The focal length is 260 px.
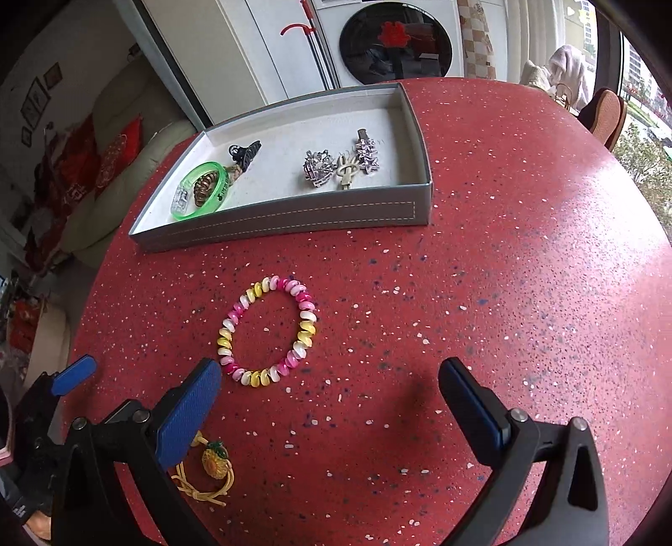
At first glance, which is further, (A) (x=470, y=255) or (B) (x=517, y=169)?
(B) (x=517, y=169)

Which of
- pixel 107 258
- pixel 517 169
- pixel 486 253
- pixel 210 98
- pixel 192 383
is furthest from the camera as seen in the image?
pixel 210 98

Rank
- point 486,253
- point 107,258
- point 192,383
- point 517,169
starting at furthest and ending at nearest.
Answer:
point 107,258
point 517,169
point 486,253
point 192,383

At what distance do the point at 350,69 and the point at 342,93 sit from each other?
0.932 metres

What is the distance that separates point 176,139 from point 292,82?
1.997ft

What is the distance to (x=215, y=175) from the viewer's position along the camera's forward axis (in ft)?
0.776

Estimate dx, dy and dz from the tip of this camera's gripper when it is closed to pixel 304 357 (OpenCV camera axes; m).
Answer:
(-0.015, 0.002, 0.008)

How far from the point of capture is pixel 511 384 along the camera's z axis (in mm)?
102

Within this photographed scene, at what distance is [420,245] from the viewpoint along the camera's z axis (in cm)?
15.6

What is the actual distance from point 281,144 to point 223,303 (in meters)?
0.197

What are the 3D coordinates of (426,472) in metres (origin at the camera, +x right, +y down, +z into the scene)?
(0.047, 0.090, 0.095)

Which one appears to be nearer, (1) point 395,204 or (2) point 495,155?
(1) point 395,204

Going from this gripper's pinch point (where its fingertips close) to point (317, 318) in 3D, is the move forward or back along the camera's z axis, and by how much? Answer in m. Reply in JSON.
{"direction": "forward", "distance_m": 0.022}

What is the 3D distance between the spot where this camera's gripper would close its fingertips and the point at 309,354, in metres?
0.017

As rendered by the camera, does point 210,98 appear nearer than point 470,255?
No

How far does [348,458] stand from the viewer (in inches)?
4.28

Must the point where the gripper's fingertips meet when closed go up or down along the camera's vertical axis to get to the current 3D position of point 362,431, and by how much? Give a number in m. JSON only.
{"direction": "down", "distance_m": 0.036}

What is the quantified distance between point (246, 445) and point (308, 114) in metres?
0.351

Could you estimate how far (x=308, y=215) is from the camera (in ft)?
0.550

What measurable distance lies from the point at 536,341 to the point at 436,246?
0.086 metres

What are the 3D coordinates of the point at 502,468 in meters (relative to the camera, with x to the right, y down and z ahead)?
(0.045, 0.047, 0.042)

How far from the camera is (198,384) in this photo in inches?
3.42

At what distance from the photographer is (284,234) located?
0.192m

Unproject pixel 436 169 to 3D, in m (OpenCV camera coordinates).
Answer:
(0.090, -0.098, 0.187)

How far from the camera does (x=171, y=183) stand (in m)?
0.265

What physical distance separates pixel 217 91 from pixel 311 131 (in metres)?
0.835

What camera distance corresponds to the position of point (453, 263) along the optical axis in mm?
144
